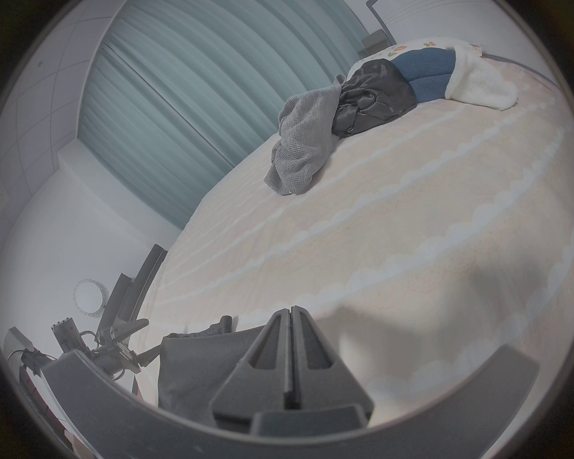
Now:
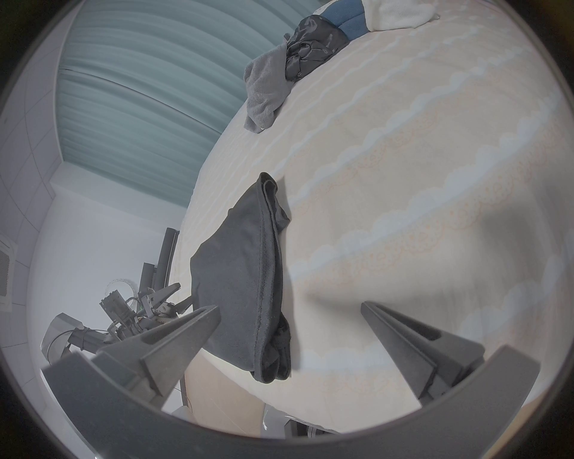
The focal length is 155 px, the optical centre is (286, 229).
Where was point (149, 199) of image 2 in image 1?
[146, 210]
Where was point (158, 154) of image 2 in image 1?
[167, 169]
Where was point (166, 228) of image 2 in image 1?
[154, 244]
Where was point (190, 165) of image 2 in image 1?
[196, 190]
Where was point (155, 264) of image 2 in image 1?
[133, 278]
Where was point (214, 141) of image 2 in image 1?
[225, 172]
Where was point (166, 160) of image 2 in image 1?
[173, 177]
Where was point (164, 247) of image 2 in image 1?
[147, 264]
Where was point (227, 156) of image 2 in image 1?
[235, 204]
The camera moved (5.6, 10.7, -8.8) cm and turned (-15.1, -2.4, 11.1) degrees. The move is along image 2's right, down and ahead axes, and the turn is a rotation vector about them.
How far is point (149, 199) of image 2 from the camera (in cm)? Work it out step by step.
Same point in image 1: (146, 210)
Lens distortion: too large to triangulate
Depth by eye ≈ 197.5 cm
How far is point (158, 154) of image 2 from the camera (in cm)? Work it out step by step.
Same point in image 1: (167, 169)
Lens distortion: too large to triangulate
Depth by eye ≈ 145.4 cm
